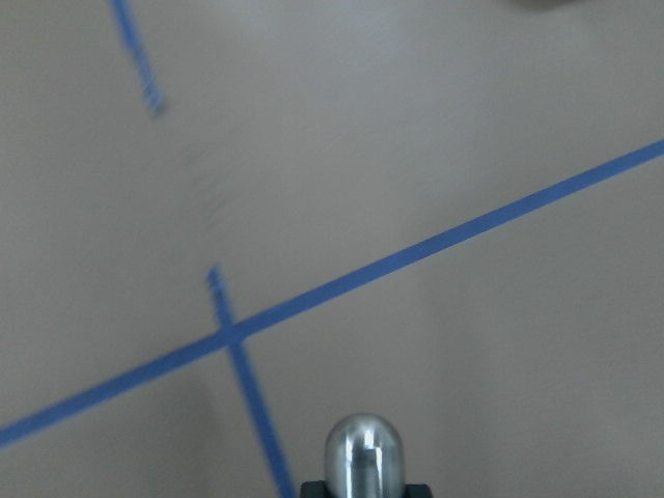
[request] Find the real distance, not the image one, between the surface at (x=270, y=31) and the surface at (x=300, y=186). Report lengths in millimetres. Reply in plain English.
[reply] The vector from the surface at (x=270, y=31) to the surface at (x=300, y=186) has a length of 128 mm.
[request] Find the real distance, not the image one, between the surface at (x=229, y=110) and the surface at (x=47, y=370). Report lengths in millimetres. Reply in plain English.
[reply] The vector from the surface at (x=229, y=110) to the surface at (x=47, y=370) has a length of 214 mm.
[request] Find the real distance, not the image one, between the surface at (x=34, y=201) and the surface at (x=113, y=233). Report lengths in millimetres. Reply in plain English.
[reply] The vector from the surface at (x=34, y=201) to the surface at (x=113, y=233) has a length of 61 mm.
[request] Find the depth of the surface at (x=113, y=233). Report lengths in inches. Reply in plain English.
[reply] The camera is separated from the surface at (x=113, y=233) by 13.0 in.
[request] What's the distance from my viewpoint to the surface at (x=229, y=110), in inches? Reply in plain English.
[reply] The range from the camera to the surface at (x=229, y=110) is 14.1 in.
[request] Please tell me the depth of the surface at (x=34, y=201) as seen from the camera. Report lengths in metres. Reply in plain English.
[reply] The distance between the lens and the surface at (x=34, y=201) is 0.334 m.
